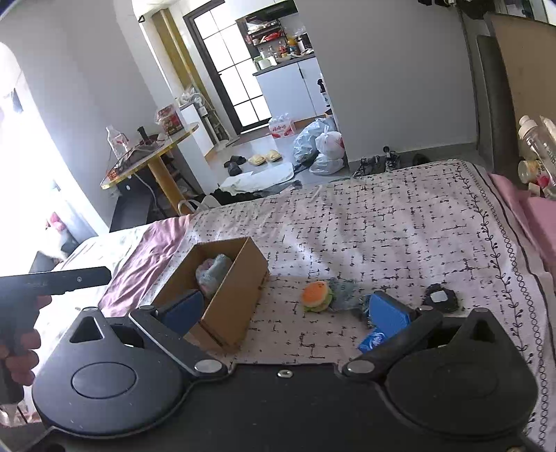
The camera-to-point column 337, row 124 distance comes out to 1.52 m.
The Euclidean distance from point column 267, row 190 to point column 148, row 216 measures 0.85 m.
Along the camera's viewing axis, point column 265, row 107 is 3.18 m out.
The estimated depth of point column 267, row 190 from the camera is 1.87 m.
